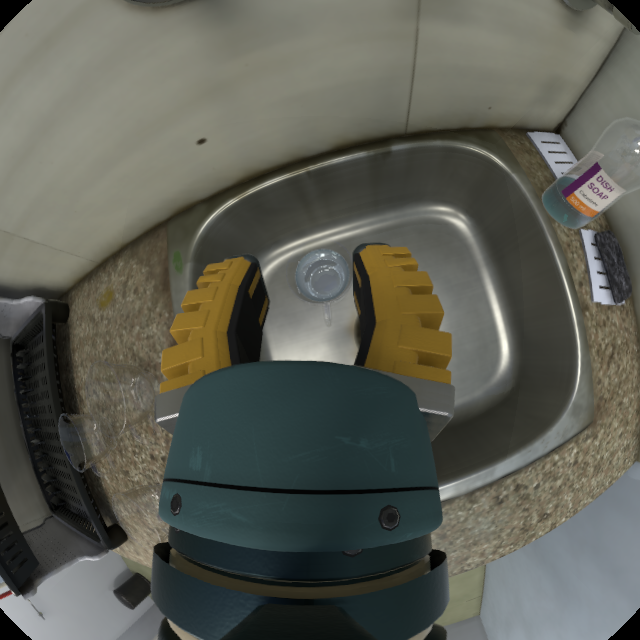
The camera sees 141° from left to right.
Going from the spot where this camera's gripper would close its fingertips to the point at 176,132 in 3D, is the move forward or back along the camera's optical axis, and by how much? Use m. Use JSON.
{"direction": "forward", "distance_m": 0.051}

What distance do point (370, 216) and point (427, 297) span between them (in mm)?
334

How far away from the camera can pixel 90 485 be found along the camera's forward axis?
28.7 cm

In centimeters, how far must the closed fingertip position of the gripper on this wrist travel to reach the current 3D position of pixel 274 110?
19.5

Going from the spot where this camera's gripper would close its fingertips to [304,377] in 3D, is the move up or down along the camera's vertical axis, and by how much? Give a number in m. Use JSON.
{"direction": "down", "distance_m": 0.024}

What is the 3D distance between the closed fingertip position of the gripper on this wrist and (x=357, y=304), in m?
0.02

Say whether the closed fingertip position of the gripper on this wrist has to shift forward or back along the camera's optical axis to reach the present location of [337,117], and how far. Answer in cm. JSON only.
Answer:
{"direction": "forward", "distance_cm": 9.1}

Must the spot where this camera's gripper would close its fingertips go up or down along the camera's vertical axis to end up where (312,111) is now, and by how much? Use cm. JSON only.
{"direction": "up", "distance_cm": 18.7}

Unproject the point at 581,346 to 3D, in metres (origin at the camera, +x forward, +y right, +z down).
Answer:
(0.190, 0.302, 0.031)

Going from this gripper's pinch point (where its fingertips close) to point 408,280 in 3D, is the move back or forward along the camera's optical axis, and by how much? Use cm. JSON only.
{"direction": "back", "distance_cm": 3.0}

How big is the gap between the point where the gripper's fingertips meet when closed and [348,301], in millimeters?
269

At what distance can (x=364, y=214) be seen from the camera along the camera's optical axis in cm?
37.2

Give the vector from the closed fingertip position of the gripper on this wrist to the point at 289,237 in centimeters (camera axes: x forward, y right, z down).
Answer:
(26.9, -4.2, -11.3)

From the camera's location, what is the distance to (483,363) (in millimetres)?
337

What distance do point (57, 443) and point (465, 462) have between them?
2.265 ft

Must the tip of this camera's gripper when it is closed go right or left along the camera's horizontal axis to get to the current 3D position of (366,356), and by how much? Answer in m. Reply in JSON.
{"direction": "right", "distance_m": 0.018}

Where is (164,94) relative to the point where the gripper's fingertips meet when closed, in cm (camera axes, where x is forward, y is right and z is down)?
(0.6, -11.8, -16.6)

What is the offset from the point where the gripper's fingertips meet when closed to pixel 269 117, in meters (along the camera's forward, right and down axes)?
(0.073, -0.042, -0.177)

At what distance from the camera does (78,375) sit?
0.30 metres

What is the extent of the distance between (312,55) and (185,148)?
0.15m
